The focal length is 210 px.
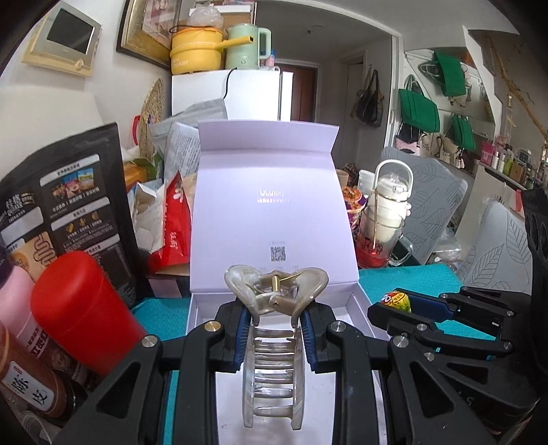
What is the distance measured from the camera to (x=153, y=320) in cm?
24.7

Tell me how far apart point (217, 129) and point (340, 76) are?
124.72 inches

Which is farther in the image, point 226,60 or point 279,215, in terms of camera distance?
point 226,60

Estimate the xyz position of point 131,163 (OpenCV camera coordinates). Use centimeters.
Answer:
(-31.6, -15.3, 37.6)

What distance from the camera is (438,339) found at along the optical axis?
7.6 cm

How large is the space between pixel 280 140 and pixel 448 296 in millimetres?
307

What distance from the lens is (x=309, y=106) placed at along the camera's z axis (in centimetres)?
324.0

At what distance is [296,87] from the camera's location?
3.029 m

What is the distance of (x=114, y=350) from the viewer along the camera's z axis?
14.2 cm

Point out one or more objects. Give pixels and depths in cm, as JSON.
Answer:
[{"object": "open white box lid", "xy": [274, 205], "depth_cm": 28.9}]

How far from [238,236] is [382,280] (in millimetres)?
263

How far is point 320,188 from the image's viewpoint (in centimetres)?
31.1

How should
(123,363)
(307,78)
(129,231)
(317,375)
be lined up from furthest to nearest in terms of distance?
1. (307,78)
2. (129,231)
3. (317,375)
4. (123,363)

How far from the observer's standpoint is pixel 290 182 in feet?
1.010

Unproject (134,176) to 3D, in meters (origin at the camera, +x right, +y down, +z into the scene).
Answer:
(-0.298, -0.120, 0.372)

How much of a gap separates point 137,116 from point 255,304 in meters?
0.760

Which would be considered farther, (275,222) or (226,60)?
(226,60)

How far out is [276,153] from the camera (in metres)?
0.327
